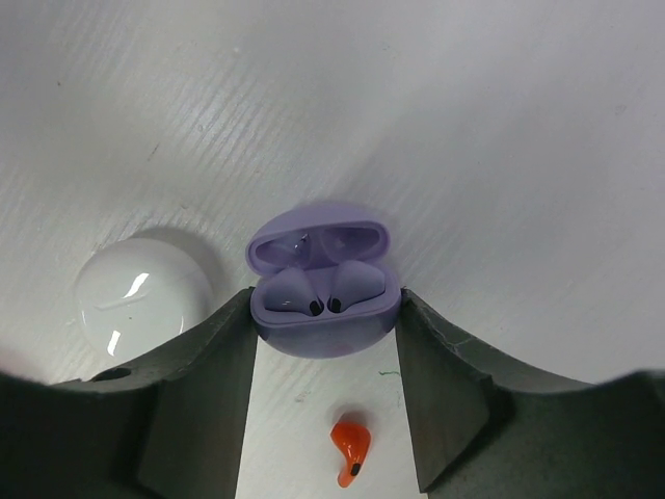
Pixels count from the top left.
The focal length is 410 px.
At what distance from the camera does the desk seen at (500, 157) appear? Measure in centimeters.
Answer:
Around 13.8 centimetres.
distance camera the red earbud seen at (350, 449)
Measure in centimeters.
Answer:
Around 15.8 centimetres.
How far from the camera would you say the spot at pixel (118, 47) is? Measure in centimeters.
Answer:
Around 13.4 centimetres.
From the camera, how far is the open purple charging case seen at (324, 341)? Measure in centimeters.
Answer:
Around 12.8 centimetres.
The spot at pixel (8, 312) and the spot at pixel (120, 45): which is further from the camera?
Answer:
The spot at pixel (8, 312).
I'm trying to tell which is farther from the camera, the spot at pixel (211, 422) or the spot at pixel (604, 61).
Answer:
The spot at pixel (604, 61).
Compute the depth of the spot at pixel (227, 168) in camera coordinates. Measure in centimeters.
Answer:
Around 14.3 centimetres.
